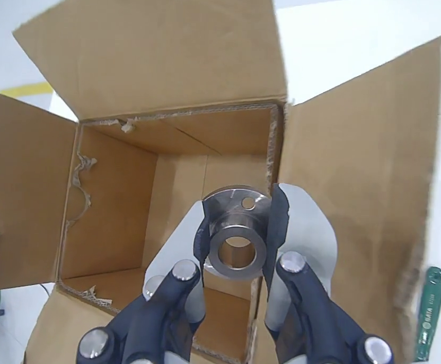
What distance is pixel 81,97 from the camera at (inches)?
13.9 in
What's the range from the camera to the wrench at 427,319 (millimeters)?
249 mm
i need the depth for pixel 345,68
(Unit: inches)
13.9 in
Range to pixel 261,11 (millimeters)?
181 mm
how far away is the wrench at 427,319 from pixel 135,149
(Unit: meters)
0.485 m
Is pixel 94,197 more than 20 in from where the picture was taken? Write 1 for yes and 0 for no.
0
